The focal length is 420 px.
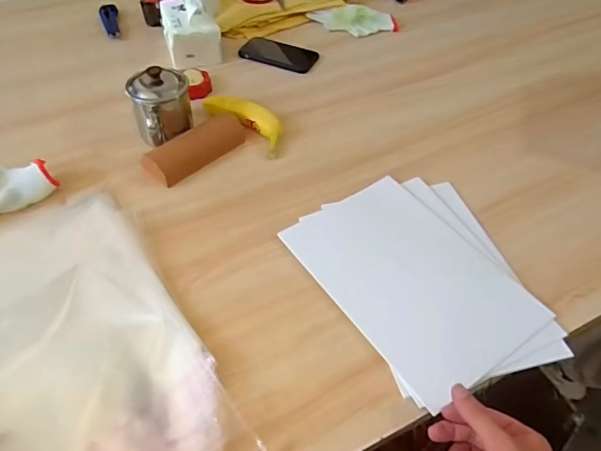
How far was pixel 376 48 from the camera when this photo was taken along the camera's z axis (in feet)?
2.90

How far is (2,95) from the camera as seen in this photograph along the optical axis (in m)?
0.76

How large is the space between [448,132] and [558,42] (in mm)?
405

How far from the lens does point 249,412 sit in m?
0.41

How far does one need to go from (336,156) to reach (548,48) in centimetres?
55.7

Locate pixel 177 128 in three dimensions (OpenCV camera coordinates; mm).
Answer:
(-191, -150, 647)

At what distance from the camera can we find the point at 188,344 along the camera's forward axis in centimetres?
44.4

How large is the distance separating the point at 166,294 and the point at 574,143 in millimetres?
662

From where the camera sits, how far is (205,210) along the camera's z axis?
0.58 m

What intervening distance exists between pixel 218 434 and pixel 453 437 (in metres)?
0.22

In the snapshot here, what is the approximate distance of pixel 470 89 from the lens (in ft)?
2.64

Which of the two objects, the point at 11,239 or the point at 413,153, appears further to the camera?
the point at 413,153

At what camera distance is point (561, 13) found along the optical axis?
1.02 meters

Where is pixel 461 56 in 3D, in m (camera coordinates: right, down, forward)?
(0.316, -0.334, 0.866)

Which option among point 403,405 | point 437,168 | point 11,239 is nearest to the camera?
point 403,405

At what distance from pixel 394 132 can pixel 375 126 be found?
1.27 inches

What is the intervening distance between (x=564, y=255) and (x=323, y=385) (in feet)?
1.21

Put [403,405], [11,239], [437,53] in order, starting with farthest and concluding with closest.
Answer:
[437,53], [11,239], [403,405]

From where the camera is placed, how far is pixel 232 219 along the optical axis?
22.65 inches

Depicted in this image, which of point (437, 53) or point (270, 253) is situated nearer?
point (270, 253)

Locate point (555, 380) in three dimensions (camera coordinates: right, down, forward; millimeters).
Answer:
(697, 423, 1217)

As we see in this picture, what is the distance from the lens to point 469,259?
1.826 ft

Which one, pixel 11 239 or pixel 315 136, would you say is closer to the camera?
pixel 11 239
